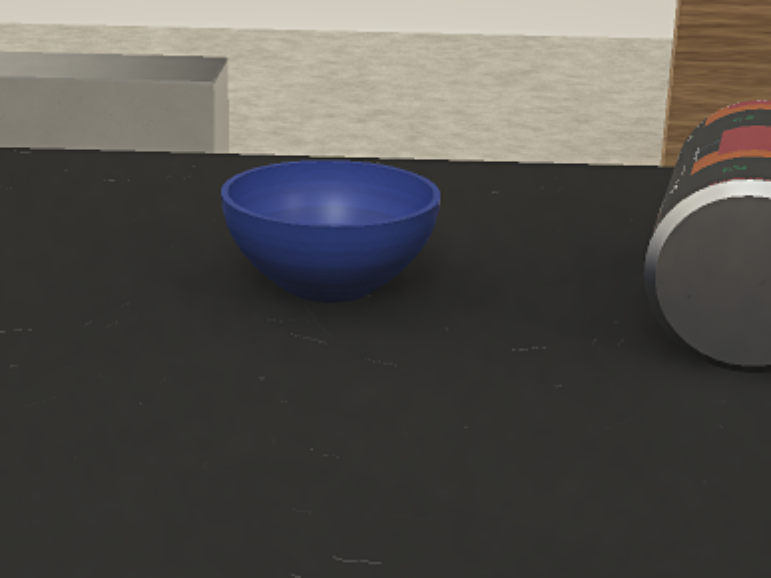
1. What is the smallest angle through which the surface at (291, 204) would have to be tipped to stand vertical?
26 deg.
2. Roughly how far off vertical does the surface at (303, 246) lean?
13 deg.
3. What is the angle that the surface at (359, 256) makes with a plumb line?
20 deg.
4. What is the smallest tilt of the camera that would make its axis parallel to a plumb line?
68 deg.
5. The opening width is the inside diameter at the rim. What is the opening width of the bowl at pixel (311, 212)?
76 mm.
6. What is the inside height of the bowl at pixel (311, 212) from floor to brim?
35 mm.
